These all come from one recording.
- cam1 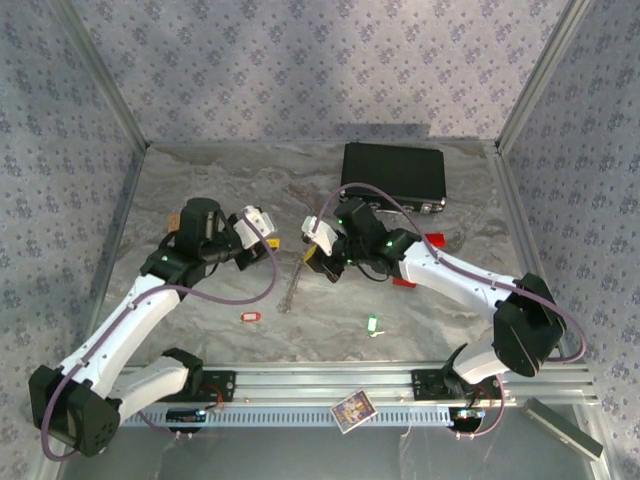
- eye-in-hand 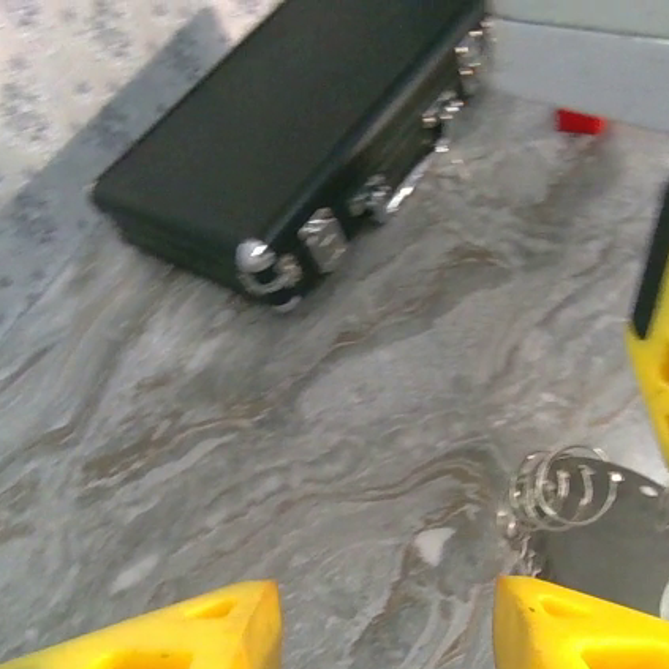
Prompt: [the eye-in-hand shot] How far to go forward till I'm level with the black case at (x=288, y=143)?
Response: 15.4 in.

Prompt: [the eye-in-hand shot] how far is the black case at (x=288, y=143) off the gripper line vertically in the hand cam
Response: Up: 1.4 in.

